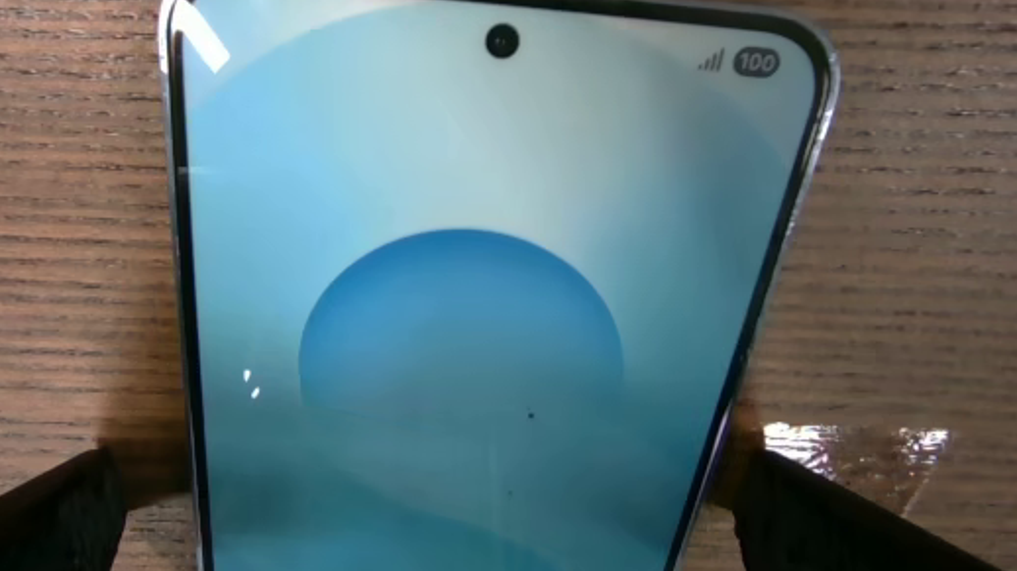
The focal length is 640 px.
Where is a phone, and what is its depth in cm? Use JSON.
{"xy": [489, 161], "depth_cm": 7.2}
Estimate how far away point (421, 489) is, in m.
0.090
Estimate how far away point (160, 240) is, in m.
0.083
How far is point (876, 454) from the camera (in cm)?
9.6
